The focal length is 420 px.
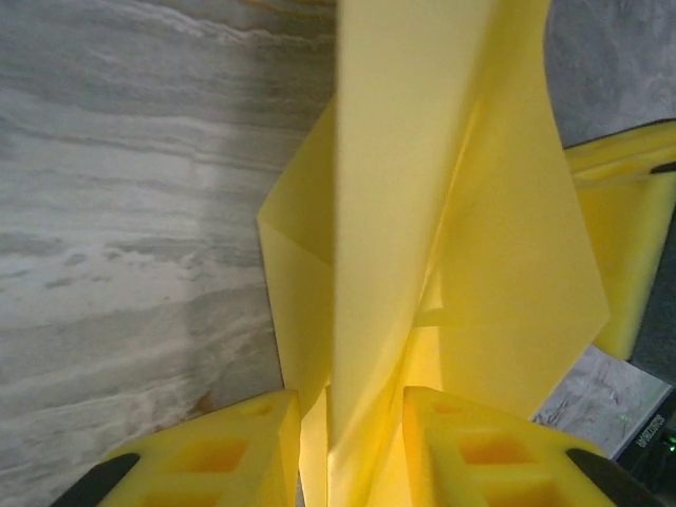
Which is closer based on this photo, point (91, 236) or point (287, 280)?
point (91, 236)

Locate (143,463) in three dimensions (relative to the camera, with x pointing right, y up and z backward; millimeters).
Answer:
(-30, -32, -62)

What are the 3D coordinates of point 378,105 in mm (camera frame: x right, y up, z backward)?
(7, 28, -77)

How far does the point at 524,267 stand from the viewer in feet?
0.28

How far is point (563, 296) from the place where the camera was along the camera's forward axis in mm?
82

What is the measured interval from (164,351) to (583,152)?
0.11m

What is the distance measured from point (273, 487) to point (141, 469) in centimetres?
2.0

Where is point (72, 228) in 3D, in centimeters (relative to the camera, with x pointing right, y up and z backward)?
(-4.1, 0.4, -6.2)

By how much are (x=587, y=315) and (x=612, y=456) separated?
10.34 inches

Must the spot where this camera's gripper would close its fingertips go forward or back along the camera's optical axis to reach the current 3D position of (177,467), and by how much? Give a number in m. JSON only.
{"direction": "back", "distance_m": 0.029}

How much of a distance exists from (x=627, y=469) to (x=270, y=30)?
1.171ft

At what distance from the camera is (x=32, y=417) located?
0.06m

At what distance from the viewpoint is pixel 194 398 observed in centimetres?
8.0

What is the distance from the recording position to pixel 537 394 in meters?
0.09

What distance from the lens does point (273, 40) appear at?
75mm

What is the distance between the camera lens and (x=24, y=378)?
0.06 meters

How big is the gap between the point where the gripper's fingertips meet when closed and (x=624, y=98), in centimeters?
17.3

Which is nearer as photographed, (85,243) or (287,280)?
(85,243)

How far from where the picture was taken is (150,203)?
0.07 m

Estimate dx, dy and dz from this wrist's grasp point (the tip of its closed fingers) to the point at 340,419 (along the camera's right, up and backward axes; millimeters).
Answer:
(-2, -1, 4)

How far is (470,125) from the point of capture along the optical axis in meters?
0.09

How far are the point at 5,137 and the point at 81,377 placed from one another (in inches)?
1.49

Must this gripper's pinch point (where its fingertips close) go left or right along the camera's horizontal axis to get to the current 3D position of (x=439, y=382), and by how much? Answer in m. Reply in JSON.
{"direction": "right", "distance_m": 0.022}

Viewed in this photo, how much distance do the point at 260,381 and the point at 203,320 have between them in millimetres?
20

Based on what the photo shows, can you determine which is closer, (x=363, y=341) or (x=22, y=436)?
(x=22, y=436)
